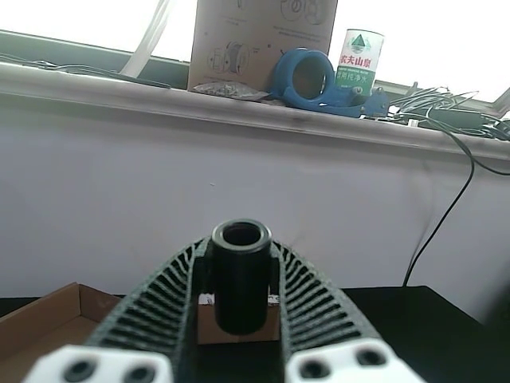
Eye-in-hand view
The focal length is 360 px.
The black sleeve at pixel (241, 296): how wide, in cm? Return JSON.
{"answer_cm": 2.1}
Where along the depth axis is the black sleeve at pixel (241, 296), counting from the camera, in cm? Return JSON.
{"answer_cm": 12.5}
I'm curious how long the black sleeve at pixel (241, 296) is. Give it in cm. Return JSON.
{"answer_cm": 4.2}
